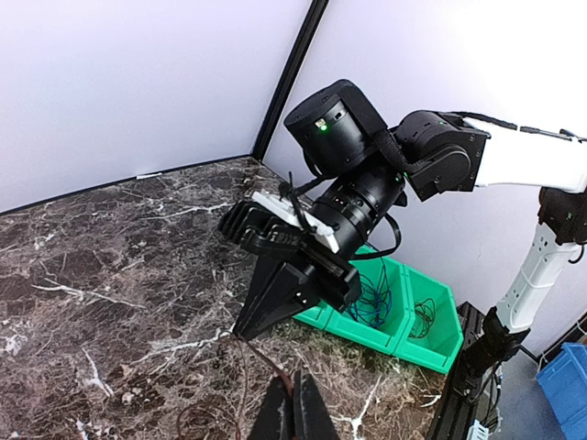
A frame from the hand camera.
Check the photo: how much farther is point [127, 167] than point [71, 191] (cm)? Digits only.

8.9

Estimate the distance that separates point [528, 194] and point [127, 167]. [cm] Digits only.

87.5

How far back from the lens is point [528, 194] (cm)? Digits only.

55.3

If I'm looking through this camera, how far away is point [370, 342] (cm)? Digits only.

44.3

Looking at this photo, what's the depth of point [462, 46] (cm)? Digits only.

54.6

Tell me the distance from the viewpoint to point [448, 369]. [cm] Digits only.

44.4

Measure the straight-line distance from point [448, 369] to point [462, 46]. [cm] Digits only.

65.7

